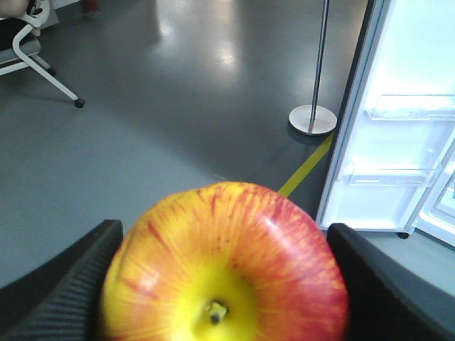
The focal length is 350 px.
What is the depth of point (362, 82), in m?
0.949
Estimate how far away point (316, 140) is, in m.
1.947
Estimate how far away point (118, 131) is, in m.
2.047
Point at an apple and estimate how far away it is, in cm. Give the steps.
Pixel: (225, 262)
Endpoints: (112, 261), (335, 261)
Size in the image = 335 - 112 = 223 px
Real size ≈ 6.0 cm
Depth = focal length * real size / size in the image = 350 * 6.0 / 223 = 9.4 cm
